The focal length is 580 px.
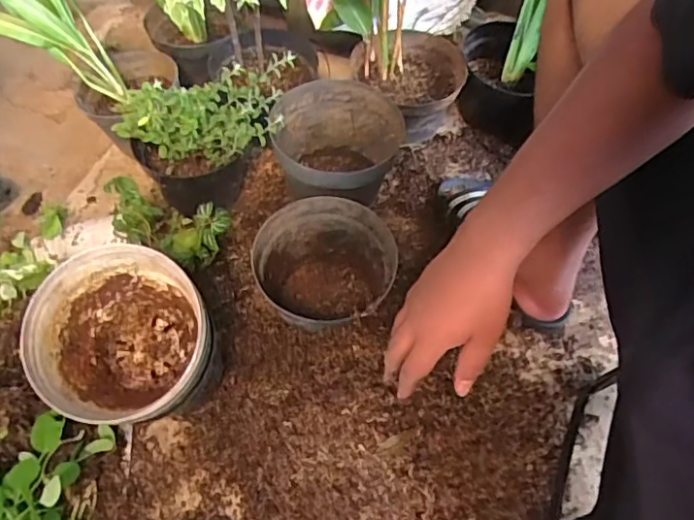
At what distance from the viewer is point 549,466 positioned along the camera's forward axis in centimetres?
69.5

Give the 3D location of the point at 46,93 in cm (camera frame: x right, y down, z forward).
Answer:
(-58.6, -32.4, 110.6)

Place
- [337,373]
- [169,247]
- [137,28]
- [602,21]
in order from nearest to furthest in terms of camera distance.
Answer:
[602,21] < [337,373] < [169,247] < [137,28]

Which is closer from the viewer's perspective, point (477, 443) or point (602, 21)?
point (602, 21)

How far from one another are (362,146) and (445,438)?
49.2 centimetres

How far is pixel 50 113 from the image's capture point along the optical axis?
1069mm

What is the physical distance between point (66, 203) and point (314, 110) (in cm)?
43.8

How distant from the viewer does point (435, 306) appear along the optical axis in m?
0.493

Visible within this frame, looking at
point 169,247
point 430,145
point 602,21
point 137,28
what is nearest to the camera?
point 602,21

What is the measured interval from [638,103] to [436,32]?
2.308 ft

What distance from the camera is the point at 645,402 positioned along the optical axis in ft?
1.446

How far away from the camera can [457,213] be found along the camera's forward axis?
87.7cm

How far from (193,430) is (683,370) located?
1.776 feet

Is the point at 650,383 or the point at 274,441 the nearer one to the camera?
the point at 650,383

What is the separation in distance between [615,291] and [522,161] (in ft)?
0.511

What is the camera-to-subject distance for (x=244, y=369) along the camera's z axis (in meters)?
0.728

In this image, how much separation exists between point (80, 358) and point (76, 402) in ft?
0.255

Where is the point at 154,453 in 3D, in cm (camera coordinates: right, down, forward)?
(-23.8, 23.9, 70.8)

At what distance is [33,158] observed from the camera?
990 mm

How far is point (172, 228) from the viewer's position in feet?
2.713

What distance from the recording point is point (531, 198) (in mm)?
464

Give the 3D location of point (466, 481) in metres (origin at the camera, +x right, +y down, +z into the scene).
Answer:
(0.124, 0.232, 0.611)

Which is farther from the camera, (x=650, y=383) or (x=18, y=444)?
(x=18, y=444)
